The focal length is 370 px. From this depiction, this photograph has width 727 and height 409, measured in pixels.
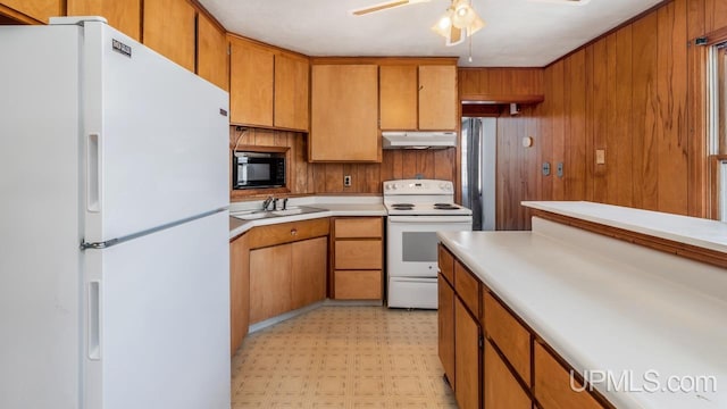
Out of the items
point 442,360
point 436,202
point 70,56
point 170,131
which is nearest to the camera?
point 70,56

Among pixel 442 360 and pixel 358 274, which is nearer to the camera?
pixel 442 360

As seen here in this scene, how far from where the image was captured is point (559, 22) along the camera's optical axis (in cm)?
277

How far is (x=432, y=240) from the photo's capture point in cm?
324

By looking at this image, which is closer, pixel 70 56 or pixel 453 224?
pixel 70 56

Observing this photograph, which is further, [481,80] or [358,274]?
[481,80]

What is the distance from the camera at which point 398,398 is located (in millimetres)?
1970

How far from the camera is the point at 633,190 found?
2781mm

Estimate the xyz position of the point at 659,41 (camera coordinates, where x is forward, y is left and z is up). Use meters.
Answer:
(2.50, -2.00, 1.10)

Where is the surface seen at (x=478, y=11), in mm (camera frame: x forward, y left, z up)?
(2598, -810, 1352)

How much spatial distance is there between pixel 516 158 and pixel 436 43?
6.84 feet

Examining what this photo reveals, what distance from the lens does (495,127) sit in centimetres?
528

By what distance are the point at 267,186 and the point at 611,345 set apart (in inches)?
119

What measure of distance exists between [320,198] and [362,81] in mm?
1221

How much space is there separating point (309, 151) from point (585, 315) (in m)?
2.94

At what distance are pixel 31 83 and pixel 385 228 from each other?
2.76m

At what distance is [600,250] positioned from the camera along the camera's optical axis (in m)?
1.47

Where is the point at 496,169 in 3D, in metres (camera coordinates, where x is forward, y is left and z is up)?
(5.13, -1.85, 0.48)

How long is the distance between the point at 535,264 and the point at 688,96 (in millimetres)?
1897

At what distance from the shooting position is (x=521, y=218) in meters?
4.46

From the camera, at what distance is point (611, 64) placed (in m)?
2.94

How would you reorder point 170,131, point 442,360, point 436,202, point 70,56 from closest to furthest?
1. point 70,56
2. point 170,131
3. point 442,360
4. point 436,202

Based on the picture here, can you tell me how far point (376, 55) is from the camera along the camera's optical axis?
3480 mm
